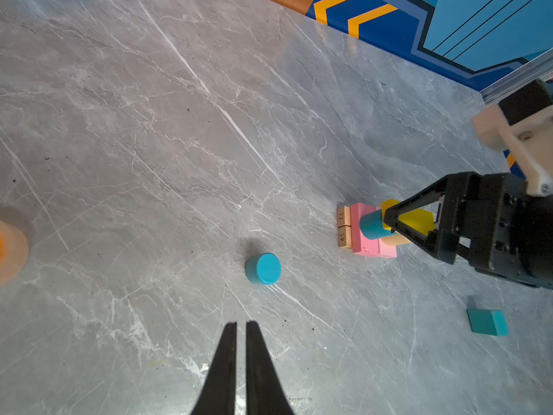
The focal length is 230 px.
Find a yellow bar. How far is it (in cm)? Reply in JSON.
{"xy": [417, 218], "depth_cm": 24.1}
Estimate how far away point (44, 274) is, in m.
0.20
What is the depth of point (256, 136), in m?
0.31
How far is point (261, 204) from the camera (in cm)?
28.6
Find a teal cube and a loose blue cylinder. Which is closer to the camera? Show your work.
Teal cube: at (488, 322), depth ≈ 33.5 cm
Loose blue cylinder: at (263, 269), depth ≈ 23.2 cm
Comparison: 23.2 < 33.5
Answer: loose blue cylinder
